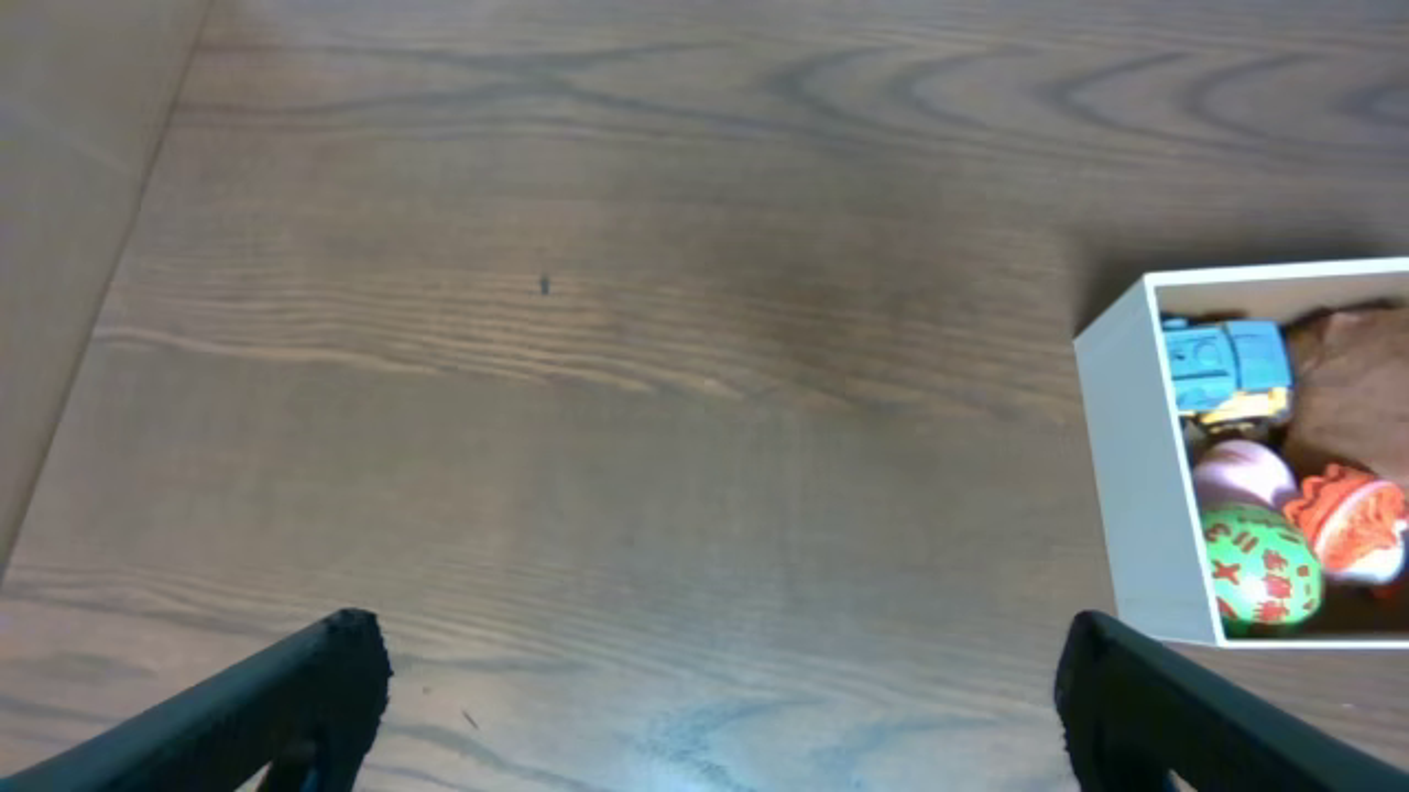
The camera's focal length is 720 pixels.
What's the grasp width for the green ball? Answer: 4.6 centimeters.
